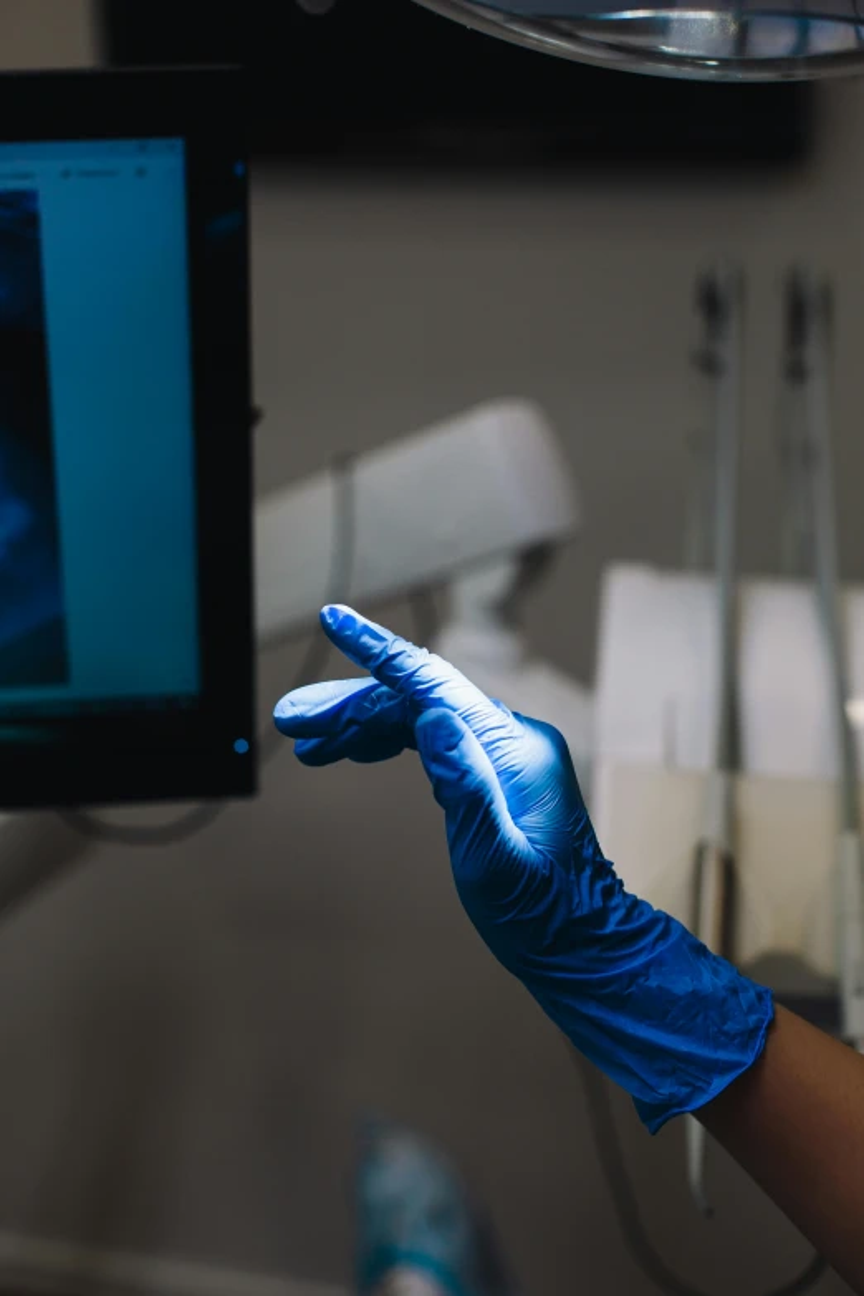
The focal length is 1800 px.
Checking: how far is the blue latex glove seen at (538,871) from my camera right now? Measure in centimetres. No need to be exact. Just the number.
63
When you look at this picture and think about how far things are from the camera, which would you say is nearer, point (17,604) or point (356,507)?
point (17,604)
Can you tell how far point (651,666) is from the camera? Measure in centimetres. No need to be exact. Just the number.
78
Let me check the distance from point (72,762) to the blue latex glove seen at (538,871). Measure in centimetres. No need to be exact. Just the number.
21
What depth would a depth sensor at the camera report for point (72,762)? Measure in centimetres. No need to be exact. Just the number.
73
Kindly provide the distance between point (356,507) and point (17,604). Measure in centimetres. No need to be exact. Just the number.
18
